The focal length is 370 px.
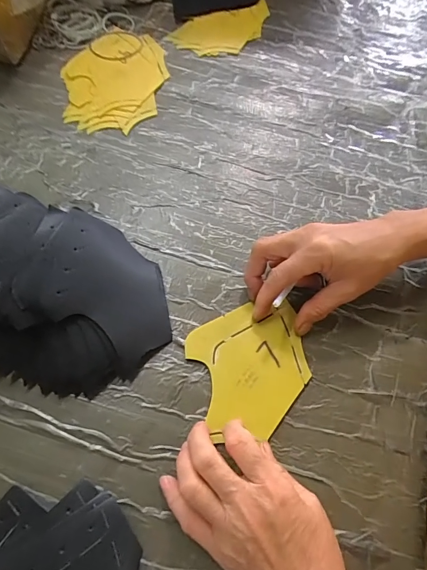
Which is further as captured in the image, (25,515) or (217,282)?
(217,282)

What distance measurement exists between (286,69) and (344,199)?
0.198m

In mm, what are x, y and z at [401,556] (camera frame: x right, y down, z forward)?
(137, 198, 264)

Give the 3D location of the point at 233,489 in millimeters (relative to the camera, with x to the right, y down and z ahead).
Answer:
(13, 134, 239)

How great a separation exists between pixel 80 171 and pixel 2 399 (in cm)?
23.8

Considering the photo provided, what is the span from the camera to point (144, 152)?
41.6 cm

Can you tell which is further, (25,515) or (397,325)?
(397,325)

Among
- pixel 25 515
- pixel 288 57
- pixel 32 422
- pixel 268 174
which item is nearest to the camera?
pixel 25 515

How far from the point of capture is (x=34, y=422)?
0.297 metres

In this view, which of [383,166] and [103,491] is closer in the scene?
[103,491]

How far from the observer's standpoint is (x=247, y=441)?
0.252 meters

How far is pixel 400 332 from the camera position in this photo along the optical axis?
337mm

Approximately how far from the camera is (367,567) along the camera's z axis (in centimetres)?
26.2

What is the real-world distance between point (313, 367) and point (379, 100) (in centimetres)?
34.5

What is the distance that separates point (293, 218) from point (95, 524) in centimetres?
32.0

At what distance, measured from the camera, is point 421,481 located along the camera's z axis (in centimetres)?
28.6

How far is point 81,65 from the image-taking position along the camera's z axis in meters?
0.449

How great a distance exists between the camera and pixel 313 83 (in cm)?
46.8

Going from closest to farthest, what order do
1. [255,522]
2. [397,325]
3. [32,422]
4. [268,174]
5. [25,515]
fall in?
[255,522]
[25,515]
[32,422]
[397,325]
[268,174]

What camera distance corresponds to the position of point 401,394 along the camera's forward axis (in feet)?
1.026

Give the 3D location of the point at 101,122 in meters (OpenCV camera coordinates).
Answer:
(-0.127, -0.185, 0.428)

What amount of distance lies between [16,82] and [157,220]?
0.253 metres

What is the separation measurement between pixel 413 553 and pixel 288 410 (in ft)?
0.431
